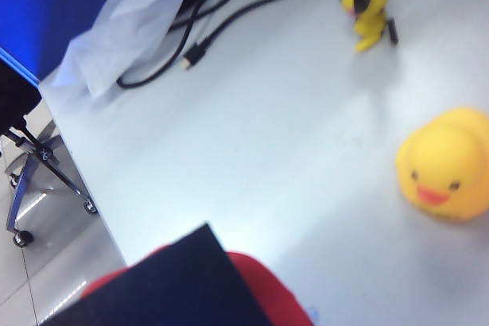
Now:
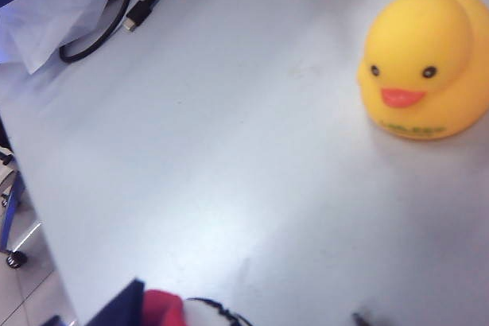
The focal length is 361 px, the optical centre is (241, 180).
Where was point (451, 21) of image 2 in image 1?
[474, 154]
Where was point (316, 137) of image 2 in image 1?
[357, 201]
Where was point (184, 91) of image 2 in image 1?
[241, 138]
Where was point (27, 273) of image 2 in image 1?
[33, 252]
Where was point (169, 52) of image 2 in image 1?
[226, 99]
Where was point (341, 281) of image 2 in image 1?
[374, 321]
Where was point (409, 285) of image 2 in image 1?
out of view
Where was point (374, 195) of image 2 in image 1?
[402, 257]
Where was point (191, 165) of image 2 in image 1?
[249, 208]
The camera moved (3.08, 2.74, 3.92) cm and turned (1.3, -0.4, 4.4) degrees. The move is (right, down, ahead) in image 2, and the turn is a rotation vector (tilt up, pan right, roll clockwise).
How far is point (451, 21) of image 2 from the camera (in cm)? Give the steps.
Same point in image 1: (474, 154)
Lens distortion: small
Corrected for the turn = (474, 154) rotated by (-1.3, 0.4, -4.4) degrees = (475, 144)
Parallax in y = 144 - 21 = 123 px
Pixels from centre = 144 - 180 = -36 px
Depth = (focal length * move down - pixels from centre * move ahead) / parallax = (361 * 2.74 - (-36) * 3.92) / 123 = (989.14 - (-141.12)) / 123 = 1130.26 / 123 = 9.2 cm
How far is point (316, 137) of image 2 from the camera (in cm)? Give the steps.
Same point in image 1: (357, 201)
Lens distortion: small
Corrected for the turn = (357, 201) rotated by (-1.3, 0.4, -4.4) degrees = (362, 200)
Parallax in y = 200 - 137 = 63 px
Pixels from centre = 200 - 180 = 20 px
Depth = (focal length * move down - pixels from centre * move ahead) / parallax = (361 * 2.74 - 20 * 3.92) / 63 = (989.14 - 78.4) / 63 = 910.74 / 63 = 14.5 cm
